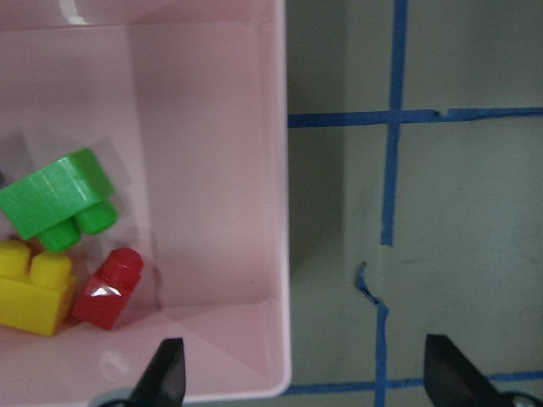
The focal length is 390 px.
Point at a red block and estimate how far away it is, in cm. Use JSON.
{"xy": [106, 294], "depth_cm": 29.3}
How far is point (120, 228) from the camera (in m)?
0.31
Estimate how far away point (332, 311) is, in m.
0.34
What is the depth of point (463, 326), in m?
0.35
